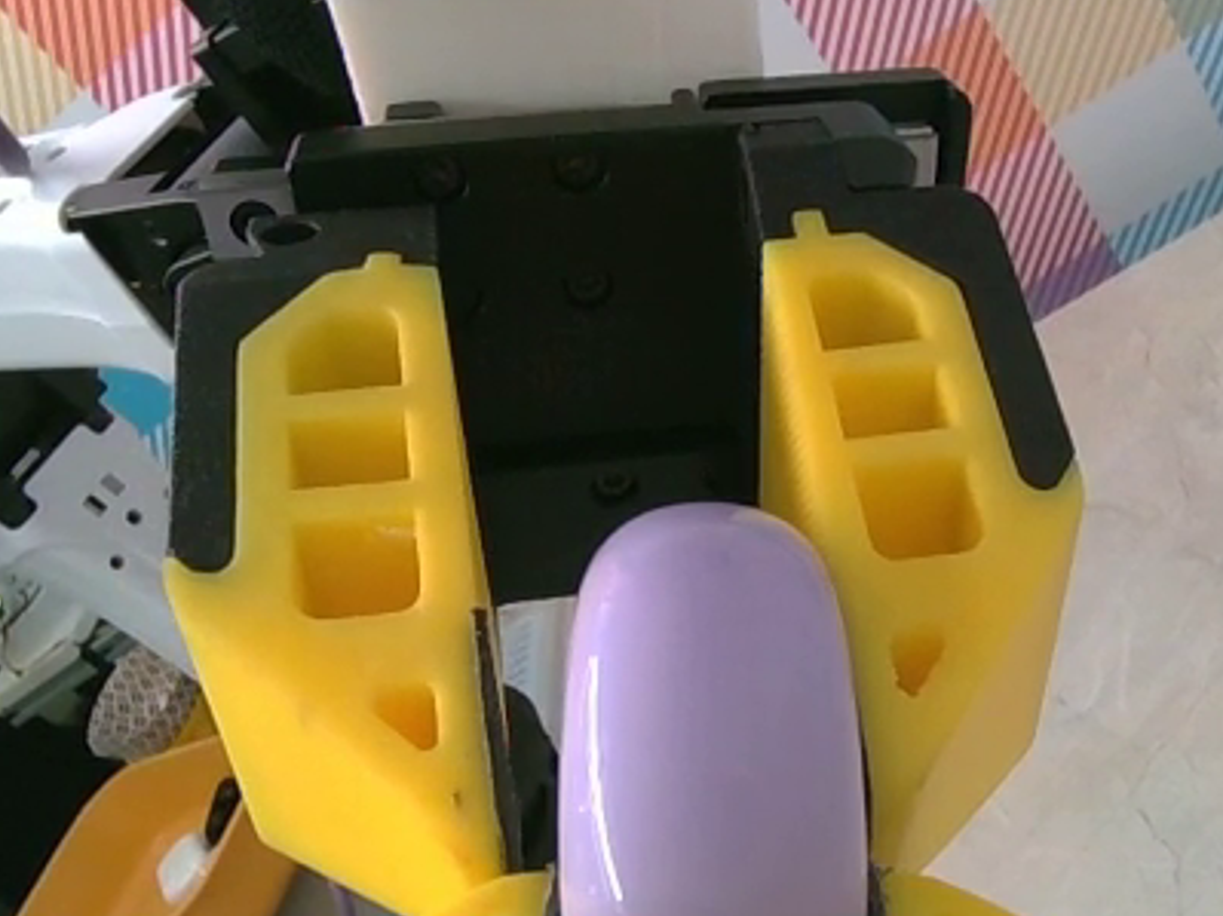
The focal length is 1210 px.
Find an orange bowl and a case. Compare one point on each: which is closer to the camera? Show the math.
Orange bowl: at (136, 880), depth ~ 90.3 cm
Case: at (709, 807), depth ~ 7.2 cm
Comparison: 7.2 < 90.3
Closer to the camera: case
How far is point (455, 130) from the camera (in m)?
0.139
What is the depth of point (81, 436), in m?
0.453
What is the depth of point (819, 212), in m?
0.128
